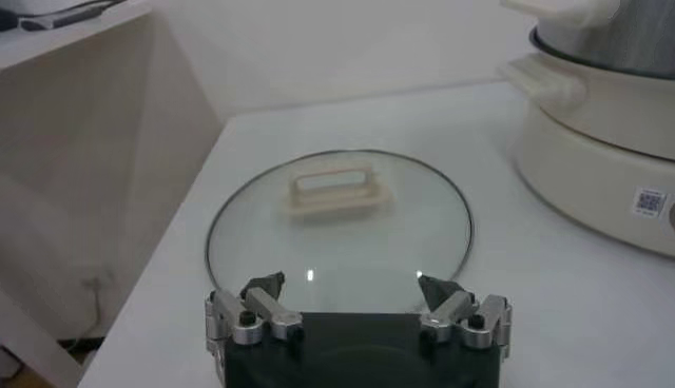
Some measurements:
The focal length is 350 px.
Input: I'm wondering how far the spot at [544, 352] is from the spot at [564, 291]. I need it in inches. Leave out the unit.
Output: 2.3
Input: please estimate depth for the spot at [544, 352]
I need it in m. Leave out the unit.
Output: 0.244
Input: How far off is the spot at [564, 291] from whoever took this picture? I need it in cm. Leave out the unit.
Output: 27.7
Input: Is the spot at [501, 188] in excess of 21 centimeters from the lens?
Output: Yes.
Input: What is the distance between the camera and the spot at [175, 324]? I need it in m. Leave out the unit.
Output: 0.300
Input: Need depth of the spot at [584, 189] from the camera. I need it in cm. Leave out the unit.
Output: 30.2
